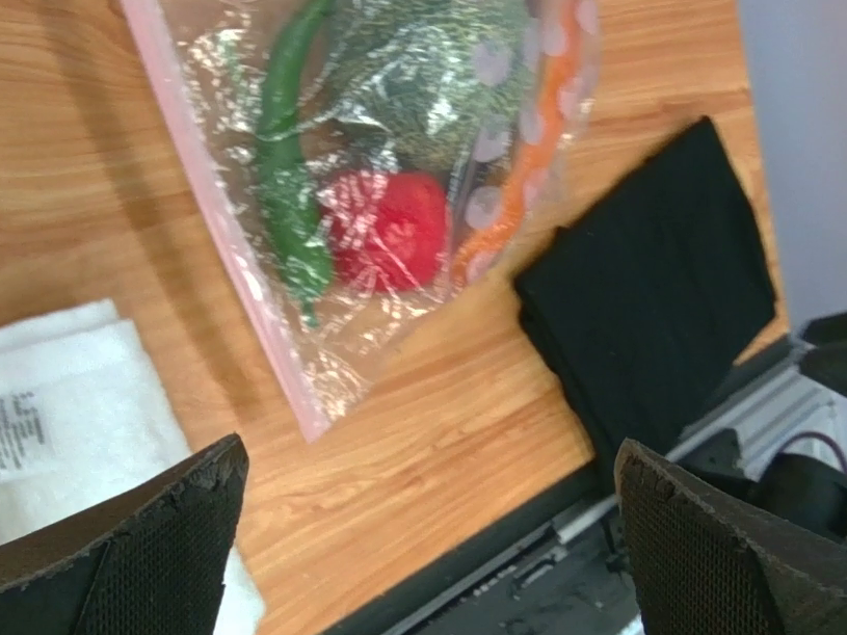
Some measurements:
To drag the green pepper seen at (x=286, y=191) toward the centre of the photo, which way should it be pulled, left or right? right
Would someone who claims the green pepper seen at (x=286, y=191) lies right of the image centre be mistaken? yes
